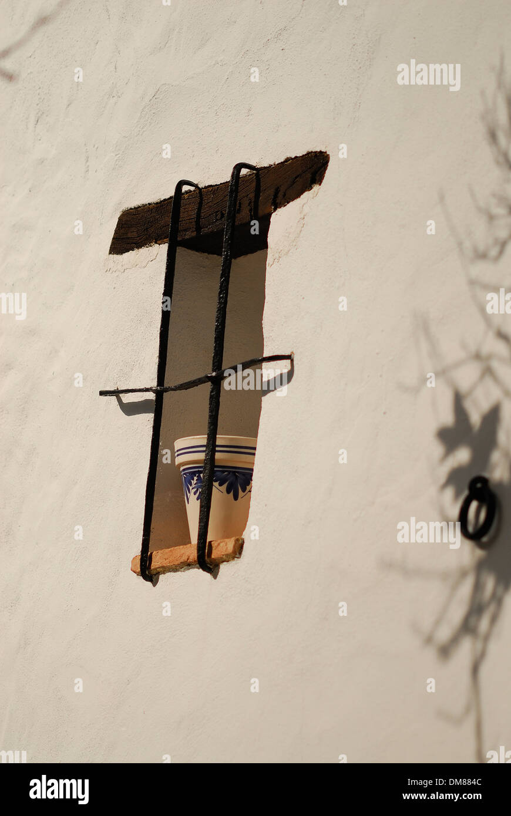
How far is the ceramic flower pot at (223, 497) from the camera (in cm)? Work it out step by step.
Endpoints: (217, 436), (217, 540)
Physical size ≈ 27.0 cm
Size in pixels = 540 - 436 = 104 px
Focal length ≈ 890 px
Distance from the camera = focal length × physical size / size in pixels = 890 × 27.0 / 104 = 231.1 cm
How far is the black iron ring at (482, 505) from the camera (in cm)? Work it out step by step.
Endpoints: (488, 479), (467, 540)
Physical size ≈ 12.3 cm
Size in pixels = √((488 - 467)² + (540 - 479)²) = 65 px
Distance from the camera = focal length × physical size / size in pixels = 890 × 12.3 / 65 = 168.4 cm
